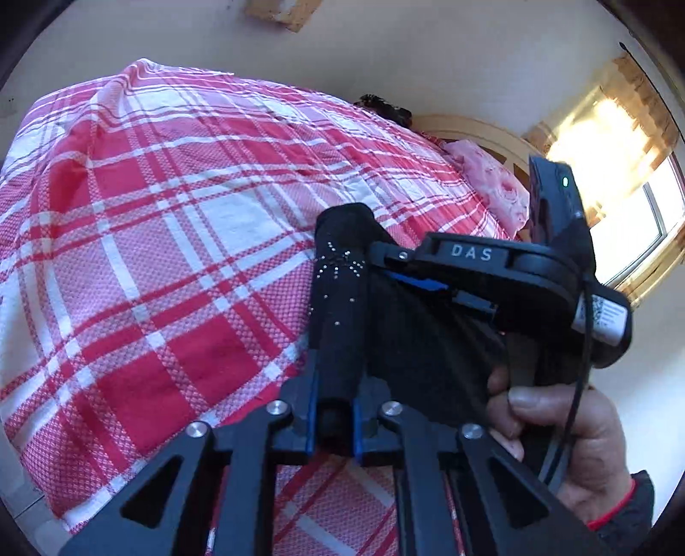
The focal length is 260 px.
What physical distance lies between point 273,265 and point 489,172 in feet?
4.266

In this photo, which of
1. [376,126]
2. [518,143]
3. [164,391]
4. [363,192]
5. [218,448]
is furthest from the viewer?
[518,143]

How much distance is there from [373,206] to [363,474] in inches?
9.60

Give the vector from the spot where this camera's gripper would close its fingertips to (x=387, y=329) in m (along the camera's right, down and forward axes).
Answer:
(0.032, -0.012, 0.026)

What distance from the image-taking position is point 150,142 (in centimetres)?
13.2

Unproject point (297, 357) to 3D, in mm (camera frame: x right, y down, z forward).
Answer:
(-19, 33, 130)

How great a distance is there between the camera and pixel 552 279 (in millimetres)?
81

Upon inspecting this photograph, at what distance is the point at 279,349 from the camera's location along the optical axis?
0.127 metres

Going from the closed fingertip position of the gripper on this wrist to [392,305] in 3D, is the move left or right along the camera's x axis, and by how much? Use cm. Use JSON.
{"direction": "right", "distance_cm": 3.8}

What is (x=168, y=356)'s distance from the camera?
9.4cm

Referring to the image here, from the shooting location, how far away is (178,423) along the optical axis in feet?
0.272

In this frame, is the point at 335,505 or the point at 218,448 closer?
the point at 218,448

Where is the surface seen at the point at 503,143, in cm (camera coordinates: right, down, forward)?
(109.2, -96.3, 123.8)

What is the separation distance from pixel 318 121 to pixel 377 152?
0.404ft

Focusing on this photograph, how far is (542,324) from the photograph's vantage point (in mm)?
94

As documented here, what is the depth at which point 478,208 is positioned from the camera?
2.865ft

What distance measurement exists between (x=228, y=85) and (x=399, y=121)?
1445mm

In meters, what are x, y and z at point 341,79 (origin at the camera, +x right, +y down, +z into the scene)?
(0.040, -1.385, 1.298)

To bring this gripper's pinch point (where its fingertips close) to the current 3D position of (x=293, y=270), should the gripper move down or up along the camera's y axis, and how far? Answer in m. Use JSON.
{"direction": "up", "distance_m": 0.047}

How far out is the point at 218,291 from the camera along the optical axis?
0.123 meters

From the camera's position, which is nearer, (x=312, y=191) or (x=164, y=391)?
(x=164, y=391)

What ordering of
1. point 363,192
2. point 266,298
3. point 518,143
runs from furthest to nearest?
point 518,143, point 363,192, point 266,298

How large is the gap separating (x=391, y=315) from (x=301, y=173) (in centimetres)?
14.6

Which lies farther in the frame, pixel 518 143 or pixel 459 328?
pixel 518 143

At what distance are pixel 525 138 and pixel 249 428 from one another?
197.3cm

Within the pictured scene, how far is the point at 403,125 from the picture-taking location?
4.539 ft

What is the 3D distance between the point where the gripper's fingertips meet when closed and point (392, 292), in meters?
0.068
